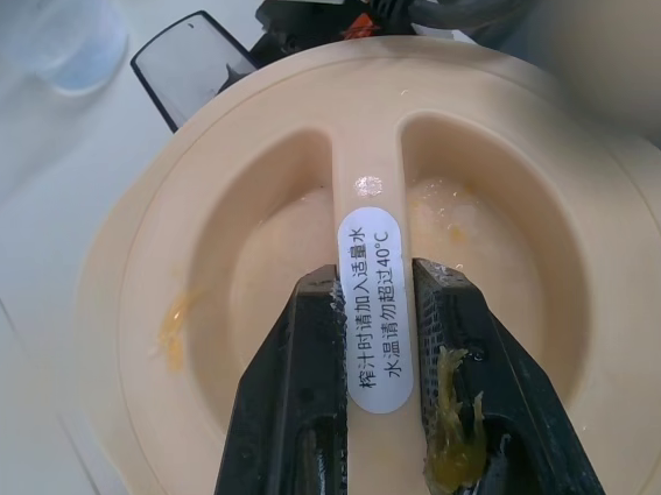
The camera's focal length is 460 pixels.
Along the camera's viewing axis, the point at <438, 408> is 68 mm out.
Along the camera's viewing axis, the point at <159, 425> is 103 mm out.
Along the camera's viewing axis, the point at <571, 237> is 97 mm out.
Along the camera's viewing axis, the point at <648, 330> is 89 mm out.
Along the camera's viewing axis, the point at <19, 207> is 339 mm out.
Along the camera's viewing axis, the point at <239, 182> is 117 mm out.
